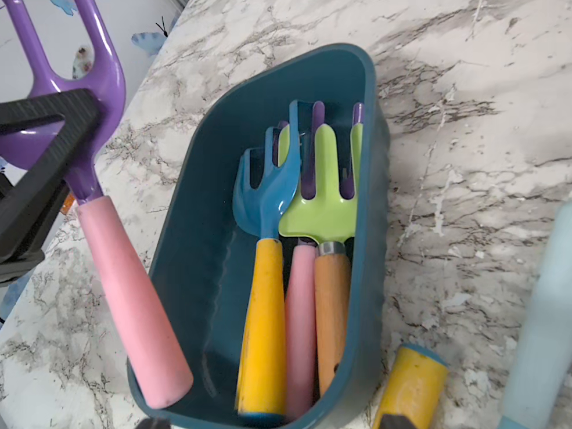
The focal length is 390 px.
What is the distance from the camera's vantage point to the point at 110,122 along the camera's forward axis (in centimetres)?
17.0

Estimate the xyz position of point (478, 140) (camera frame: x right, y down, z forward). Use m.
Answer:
(0.124, -0.045, 0.263)

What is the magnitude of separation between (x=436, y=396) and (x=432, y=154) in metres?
0.148

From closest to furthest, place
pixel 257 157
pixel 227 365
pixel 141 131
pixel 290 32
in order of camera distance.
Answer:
pixel 227 365 < pixel 257 157 < pixel 290 32 < pixel 141 131

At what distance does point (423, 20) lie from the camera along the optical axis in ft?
1.115

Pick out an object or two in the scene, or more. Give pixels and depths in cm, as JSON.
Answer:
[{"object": "rake", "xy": [132, 296], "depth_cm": 16.1}]

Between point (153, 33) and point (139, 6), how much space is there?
1.88 inches

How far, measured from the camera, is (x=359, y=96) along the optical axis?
0.295 m

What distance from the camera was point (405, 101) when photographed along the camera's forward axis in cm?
31.0

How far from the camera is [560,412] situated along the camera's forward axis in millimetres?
181

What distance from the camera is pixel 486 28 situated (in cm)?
30.1

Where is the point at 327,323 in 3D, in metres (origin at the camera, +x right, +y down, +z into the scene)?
(0.023, 0.059, 0.225)

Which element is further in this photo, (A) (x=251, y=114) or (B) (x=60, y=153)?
(A) (x=251, y=114)

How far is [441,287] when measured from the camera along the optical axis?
234mm

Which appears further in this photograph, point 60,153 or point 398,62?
point 398,62

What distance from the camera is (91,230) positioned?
0.541 feet

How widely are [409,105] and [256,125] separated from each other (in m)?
0.123

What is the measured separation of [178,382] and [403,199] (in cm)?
18.3
